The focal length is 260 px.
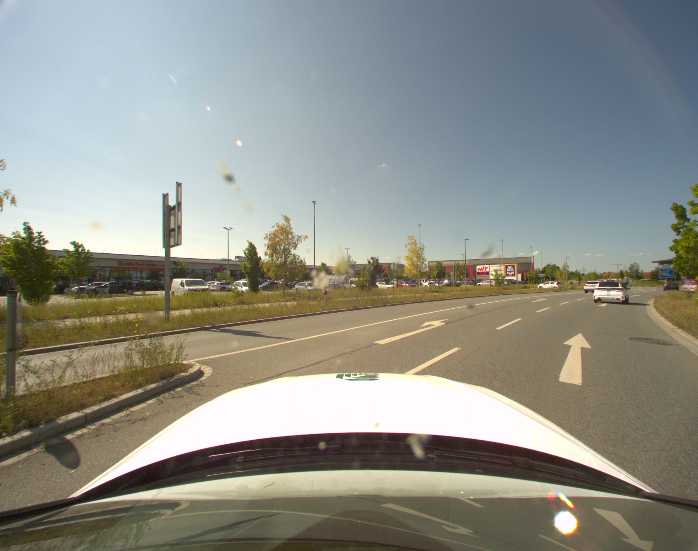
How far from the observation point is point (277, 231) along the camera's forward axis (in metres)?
19.4

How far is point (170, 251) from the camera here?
362 inches

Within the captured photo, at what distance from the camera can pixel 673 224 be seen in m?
19.7

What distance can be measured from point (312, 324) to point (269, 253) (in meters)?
11.9

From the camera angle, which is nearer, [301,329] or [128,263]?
[301,329]

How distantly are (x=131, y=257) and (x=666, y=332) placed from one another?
62.8 m

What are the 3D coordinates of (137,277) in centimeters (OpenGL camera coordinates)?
(-4232, -65, -5107)

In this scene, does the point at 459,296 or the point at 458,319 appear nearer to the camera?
the point at 458,319

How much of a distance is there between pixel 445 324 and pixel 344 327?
3251mm

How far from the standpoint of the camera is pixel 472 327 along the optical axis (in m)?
8.03

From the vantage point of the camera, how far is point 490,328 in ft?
25.8

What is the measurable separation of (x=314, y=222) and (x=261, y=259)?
26.6 ft

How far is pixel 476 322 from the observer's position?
879 cm

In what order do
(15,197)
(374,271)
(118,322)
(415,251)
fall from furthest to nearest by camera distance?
(374,271) → (415,251) → (15,197) → (118,322)

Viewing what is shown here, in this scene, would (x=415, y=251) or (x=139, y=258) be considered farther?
(x=139, y=258)

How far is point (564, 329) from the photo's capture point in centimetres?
768

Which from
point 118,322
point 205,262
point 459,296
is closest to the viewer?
point 118,322

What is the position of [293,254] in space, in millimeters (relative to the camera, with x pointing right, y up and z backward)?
(-4823, 1519, -20752)

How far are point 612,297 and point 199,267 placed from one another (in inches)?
2711

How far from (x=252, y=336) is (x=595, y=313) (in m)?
14.0

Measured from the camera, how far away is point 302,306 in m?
12.4

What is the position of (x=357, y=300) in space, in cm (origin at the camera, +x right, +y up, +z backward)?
(19, -149, -1476)

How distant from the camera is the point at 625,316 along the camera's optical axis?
1070 centimetres
